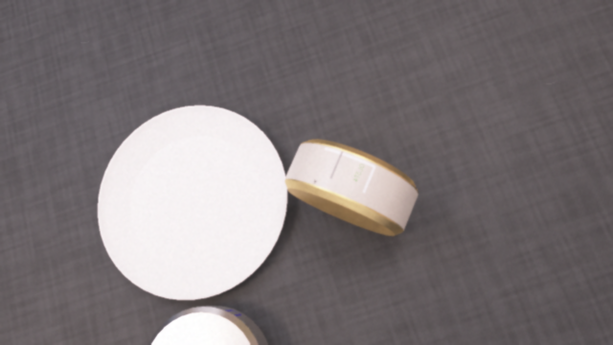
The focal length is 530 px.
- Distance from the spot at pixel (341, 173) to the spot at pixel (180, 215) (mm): 154
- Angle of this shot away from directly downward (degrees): 15
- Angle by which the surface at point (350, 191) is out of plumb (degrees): 82
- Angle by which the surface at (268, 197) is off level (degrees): 22
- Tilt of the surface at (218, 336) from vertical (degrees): 90
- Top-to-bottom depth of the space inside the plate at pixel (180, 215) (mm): 10
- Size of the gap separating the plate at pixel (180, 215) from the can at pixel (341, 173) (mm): 12
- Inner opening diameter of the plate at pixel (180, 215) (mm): 146
